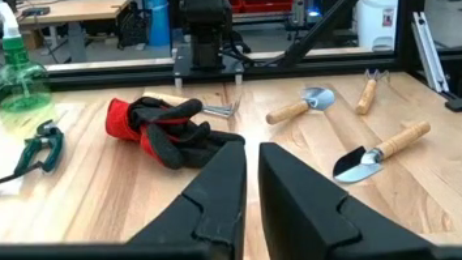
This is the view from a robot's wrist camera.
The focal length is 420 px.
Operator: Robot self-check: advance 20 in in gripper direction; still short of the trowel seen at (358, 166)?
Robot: no
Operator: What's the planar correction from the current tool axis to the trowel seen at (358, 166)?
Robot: 5.6 in to the right and 6.9 in down
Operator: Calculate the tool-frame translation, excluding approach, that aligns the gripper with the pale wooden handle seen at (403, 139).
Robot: 8.2 in to the right and 6.4 in down
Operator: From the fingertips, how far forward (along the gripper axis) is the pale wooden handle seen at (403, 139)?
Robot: 13.6 in
